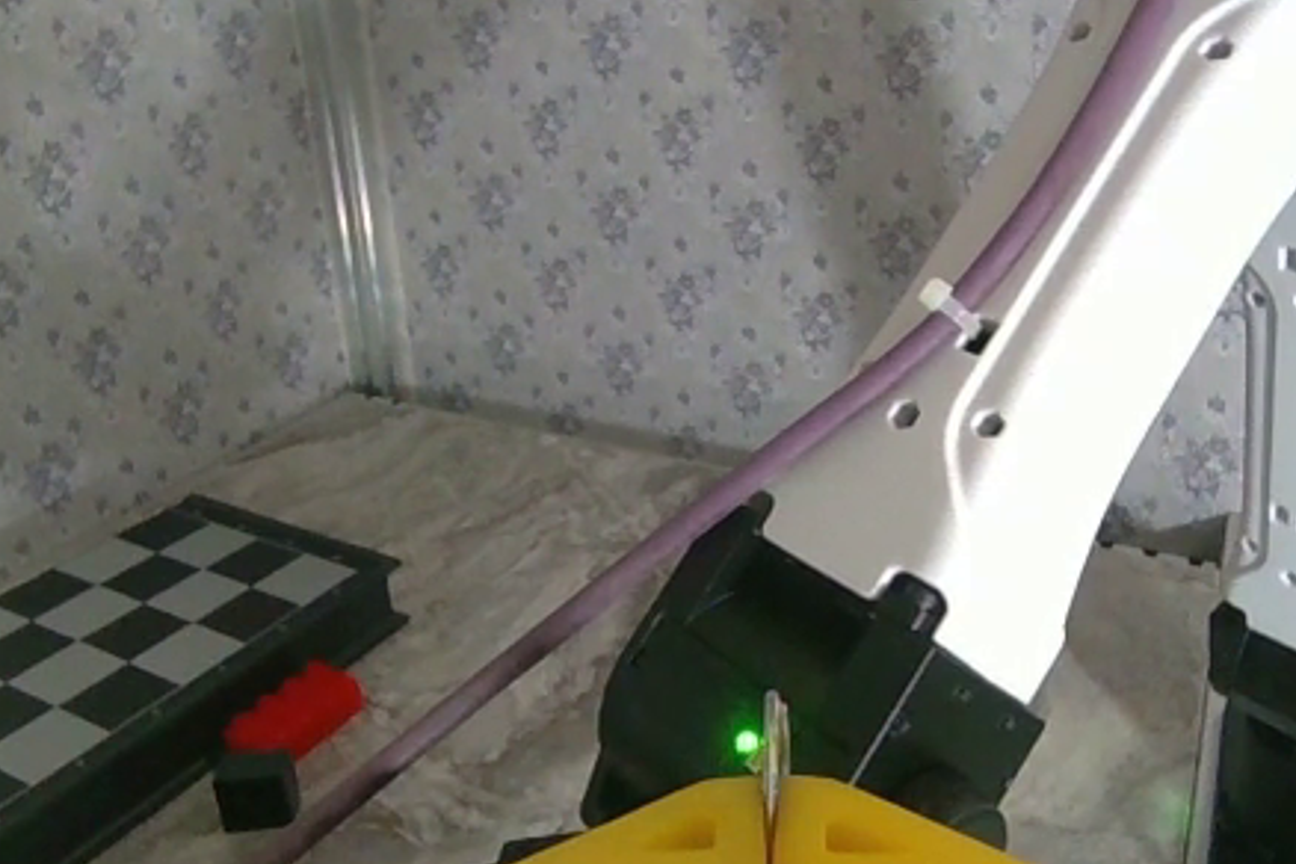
[request] Can you tell how far the red block @ column 315, row 699 is from the camera?
[reply] 59.3 centimetres
[request] I need the width of the black block @ column 255, row 782.
[reply] 3.6 centimetres
